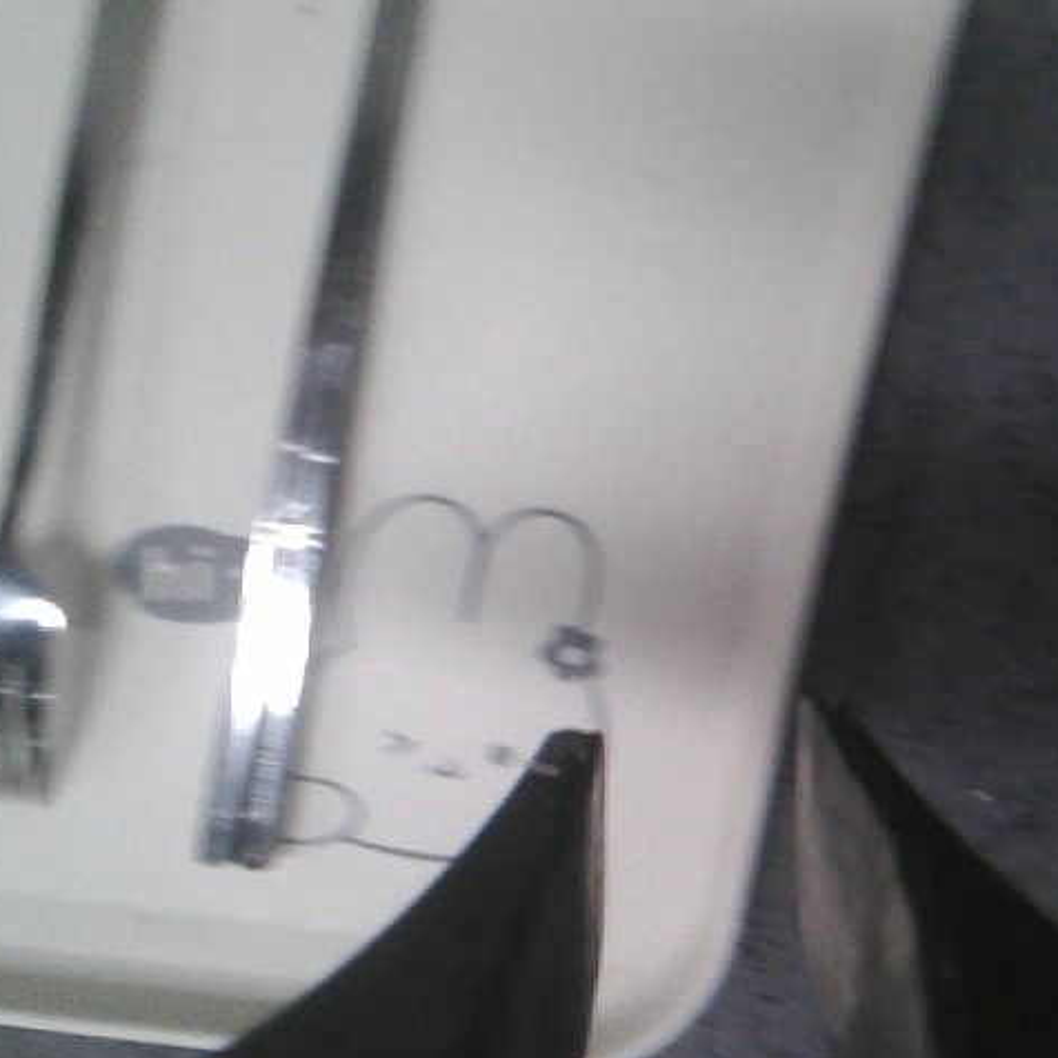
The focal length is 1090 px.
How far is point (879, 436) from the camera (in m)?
0.211
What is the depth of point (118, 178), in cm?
19.9
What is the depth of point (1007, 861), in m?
0.220
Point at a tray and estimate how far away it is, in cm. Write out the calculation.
Position in the image: (647, 205)
Endpoints: (57, 419), (810, 586)
Size in pixels = sqrt((810 - 57)**2 + (586 - 419)**2) = 771 px
Physical size ~ 14.2 cm
Distance = focal length * physical size / size in pixels = 1090 * 14.2 / 771 = 20.1 cm
